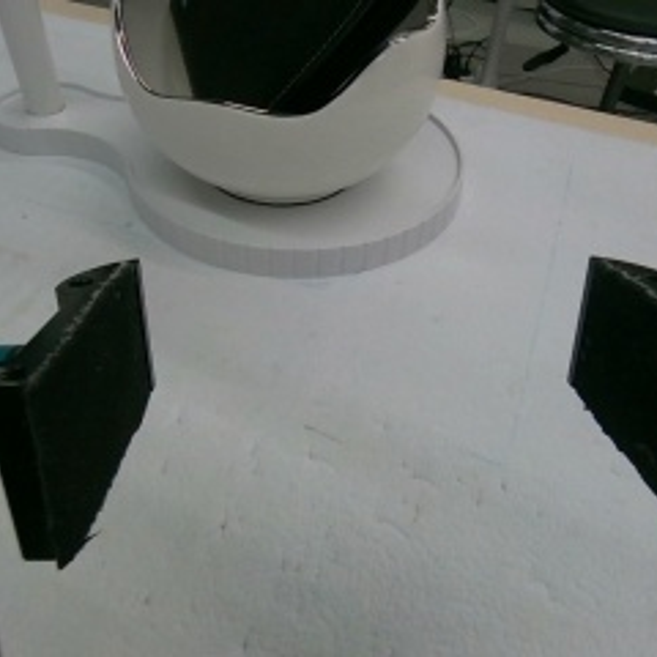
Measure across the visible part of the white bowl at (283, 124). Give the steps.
Real span ≈ 11.7 cm
Edge pixels: (130, 102), (431, 102)
Span in pixels = 431 - 130 = 301 px
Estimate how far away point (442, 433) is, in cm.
19.9
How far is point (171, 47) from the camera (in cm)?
25.8
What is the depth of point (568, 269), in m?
0.262
